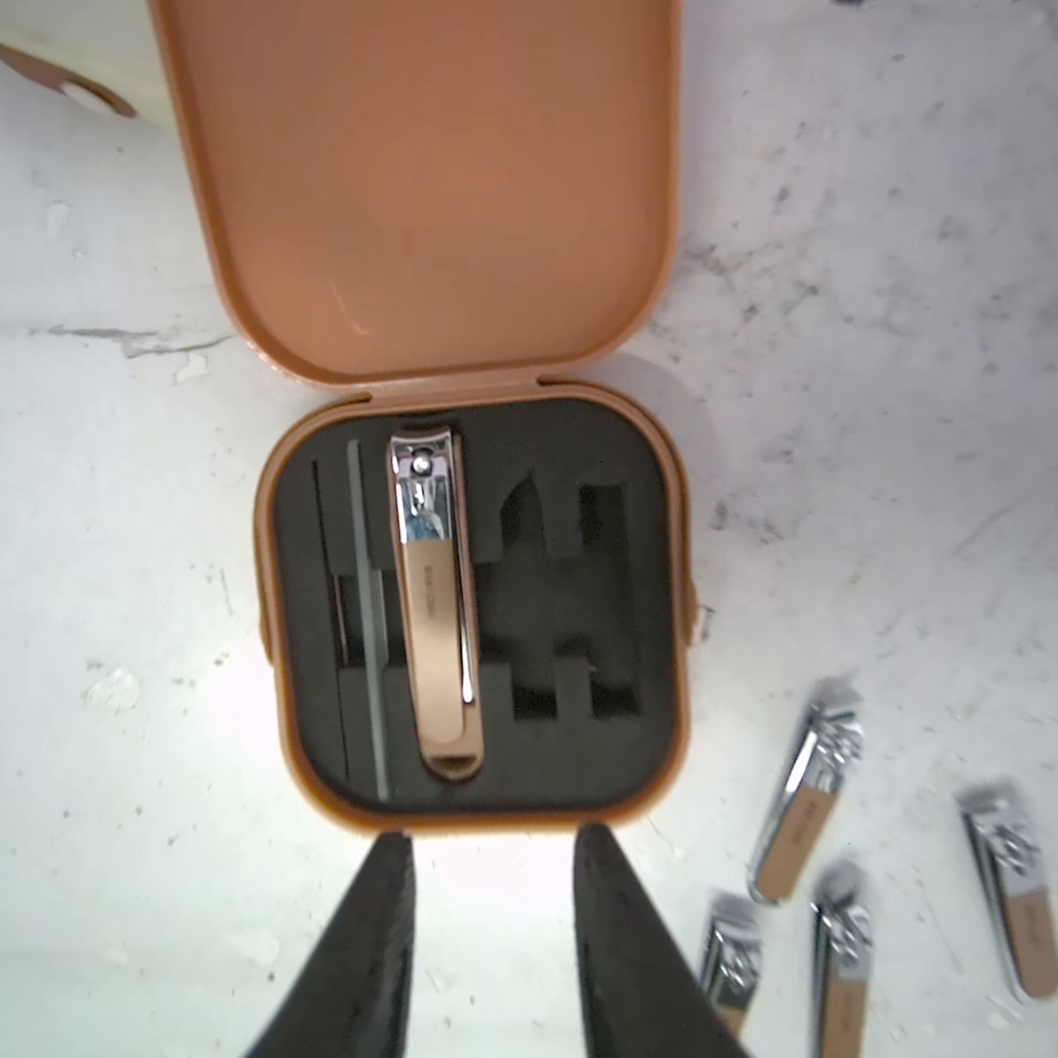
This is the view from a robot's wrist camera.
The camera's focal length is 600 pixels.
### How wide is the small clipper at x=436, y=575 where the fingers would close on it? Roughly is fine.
2 cm.

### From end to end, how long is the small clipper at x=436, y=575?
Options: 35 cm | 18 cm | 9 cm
9 cm

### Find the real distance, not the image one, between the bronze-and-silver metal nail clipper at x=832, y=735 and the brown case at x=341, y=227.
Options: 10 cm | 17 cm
17 cm

